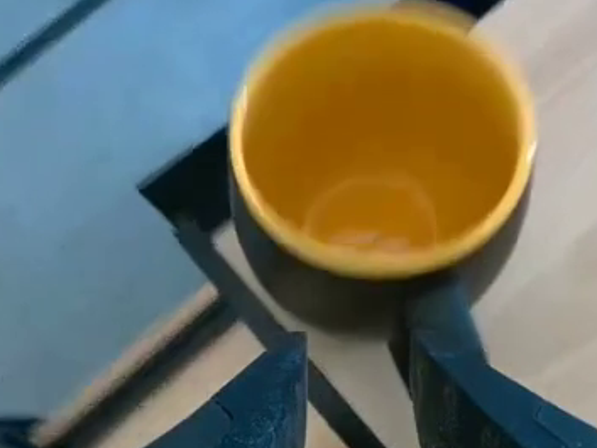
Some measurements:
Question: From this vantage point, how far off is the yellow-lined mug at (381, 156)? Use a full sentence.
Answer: Seen from the camera, the yellow-lined mug at (381, 156) lies at a depth of 21.5 centimeters.

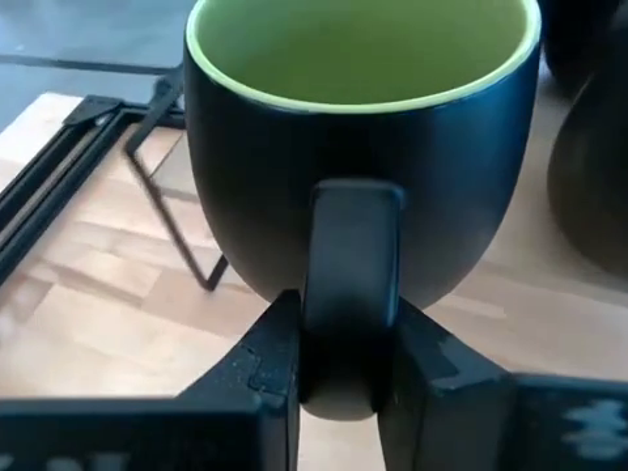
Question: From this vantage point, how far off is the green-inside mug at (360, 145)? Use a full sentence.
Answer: Seen from the camera, the green-inside mug at (360, 145) lies at a depth of 8.9 centimeters.

